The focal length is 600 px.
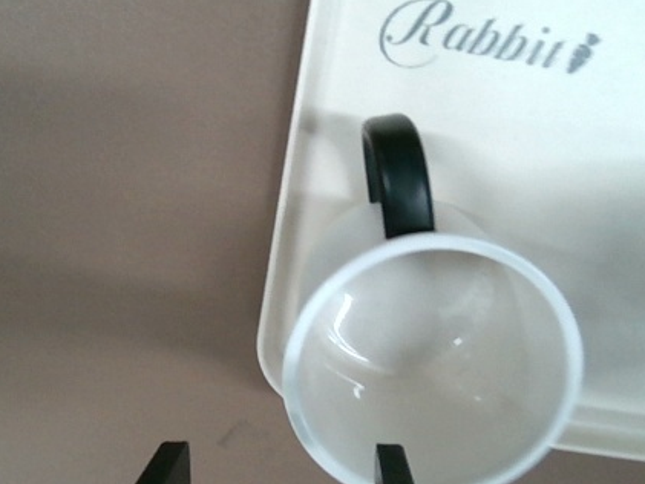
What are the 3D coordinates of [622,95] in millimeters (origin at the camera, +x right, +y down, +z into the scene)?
(124, -60, 248)

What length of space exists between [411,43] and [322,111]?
0.145ft

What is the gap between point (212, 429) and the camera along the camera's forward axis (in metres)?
0.289

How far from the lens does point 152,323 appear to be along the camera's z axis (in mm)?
274

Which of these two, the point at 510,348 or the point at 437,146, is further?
the point at 437,146

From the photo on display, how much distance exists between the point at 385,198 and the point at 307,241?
0.083 m

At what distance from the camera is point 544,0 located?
0.238 metres

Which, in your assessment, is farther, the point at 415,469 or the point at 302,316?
the point at 415,469

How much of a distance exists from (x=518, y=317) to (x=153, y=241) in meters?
0.157

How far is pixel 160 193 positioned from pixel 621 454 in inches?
9.87

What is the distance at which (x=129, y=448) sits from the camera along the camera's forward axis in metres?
0.291

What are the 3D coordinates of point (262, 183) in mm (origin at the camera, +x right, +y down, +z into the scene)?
(-26, -25, 258)

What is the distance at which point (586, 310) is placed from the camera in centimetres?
27.4

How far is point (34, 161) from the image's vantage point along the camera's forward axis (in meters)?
0.253

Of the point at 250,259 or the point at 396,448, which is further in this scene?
the point at 250,259

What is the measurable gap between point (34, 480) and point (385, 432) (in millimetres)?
189

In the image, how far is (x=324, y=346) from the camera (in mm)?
270

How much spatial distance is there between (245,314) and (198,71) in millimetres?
108

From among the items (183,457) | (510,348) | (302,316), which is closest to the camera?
(183,457)

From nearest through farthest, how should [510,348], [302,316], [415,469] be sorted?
[302,316] → [415,469] → [510,348]

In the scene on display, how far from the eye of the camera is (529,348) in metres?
0.214

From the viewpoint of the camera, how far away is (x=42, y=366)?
279 millimetres

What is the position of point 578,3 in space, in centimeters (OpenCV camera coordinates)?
(10.1, -9.4, 23.8)
